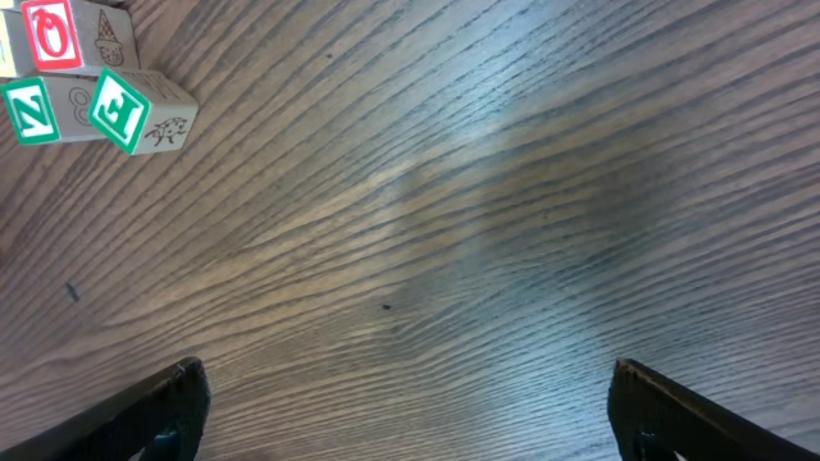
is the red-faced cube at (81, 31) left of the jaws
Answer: Yes
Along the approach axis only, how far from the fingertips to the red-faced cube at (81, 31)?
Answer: 13.3 centimetres
